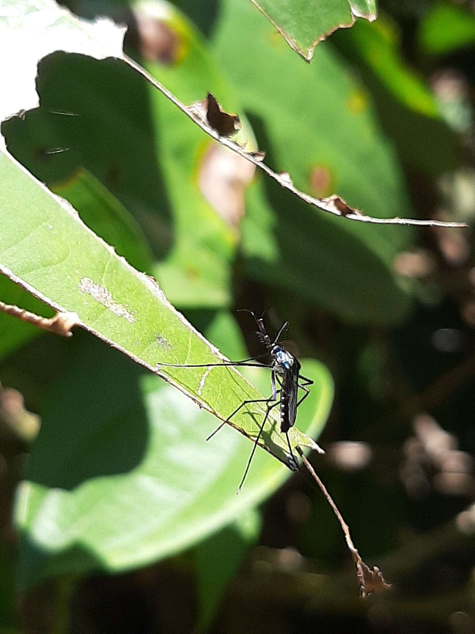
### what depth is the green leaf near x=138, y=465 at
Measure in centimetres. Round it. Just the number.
8

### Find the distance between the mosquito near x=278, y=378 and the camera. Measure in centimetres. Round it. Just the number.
8

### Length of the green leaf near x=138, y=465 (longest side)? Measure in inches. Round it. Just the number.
1

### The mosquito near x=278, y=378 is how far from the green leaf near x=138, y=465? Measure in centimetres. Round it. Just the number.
1

